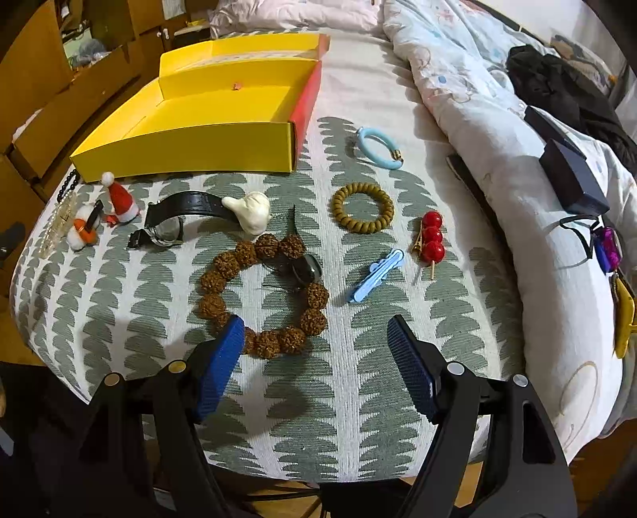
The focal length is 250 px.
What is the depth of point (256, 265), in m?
0.195
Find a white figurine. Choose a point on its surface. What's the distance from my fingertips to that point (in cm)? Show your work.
Where the fingertips would meet: at (316, 324), depth ~ 12.9 cm
White figurine: at (251, 209), depth ~ 18.0 cm
Forward = object depth - fingertip depth = 18.0 - 12.9 = 5.1 cm
Right of the fingertips ~ -4.9 cm
Down from the fingertips ~ -7.2 cm
Straight-line distance = sqrt(forward**2 + right**2 + down**2) = sqrt(5.1**2 + (-4.9)**2 + (-7.2)**2) = 10.1 cm
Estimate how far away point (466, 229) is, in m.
0.229
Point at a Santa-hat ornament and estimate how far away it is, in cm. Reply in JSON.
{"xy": [124, 207], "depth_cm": 20.3}
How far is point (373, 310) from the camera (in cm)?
17.7
